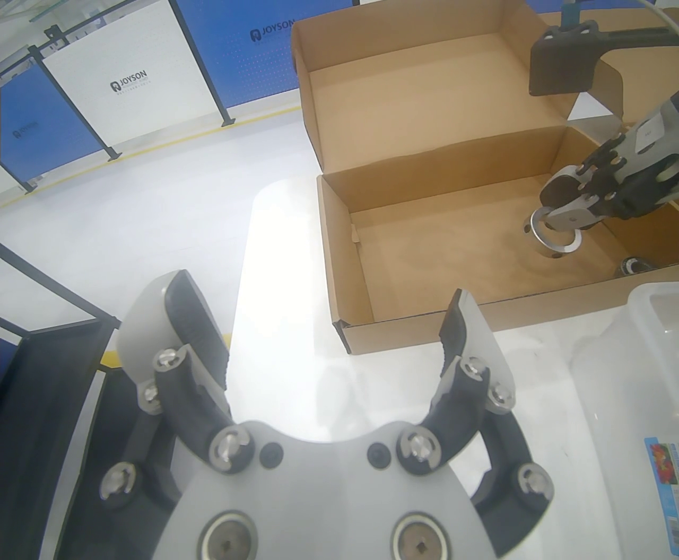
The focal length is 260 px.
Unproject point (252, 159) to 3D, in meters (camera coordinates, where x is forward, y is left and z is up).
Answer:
(2.106, 0.623, 1.042)

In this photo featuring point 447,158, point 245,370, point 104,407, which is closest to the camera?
point 245,370

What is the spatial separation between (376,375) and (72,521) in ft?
4.317

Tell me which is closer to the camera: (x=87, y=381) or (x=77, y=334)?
(x=87, y=381)

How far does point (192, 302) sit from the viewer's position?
3.98 inches

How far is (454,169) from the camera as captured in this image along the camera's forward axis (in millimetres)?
324

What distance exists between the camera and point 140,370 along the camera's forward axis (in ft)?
0.266

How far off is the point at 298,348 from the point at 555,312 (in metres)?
0.239

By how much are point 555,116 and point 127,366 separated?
0.467 meters

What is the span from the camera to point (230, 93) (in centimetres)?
247.8

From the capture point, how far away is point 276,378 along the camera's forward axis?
0.829 ft

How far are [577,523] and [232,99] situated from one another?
10.959 feet

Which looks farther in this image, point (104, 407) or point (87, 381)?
point (104, 407)

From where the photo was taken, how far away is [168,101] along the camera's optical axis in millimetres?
2489

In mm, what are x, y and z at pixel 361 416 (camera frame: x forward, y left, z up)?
(218, -30, -115)

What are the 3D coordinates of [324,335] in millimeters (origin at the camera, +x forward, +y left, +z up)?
(270, 2, -56)

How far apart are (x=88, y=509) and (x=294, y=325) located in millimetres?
1217

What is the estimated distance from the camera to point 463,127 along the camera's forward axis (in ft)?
1.005

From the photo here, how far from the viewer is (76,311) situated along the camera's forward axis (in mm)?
1462

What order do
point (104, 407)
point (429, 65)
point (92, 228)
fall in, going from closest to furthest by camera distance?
point (429, 65) → point (104, 407) → point (92, 228)

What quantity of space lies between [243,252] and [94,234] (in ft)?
4.812

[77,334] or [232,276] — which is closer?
[77,334]

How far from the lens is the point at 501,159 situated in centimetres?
31.6
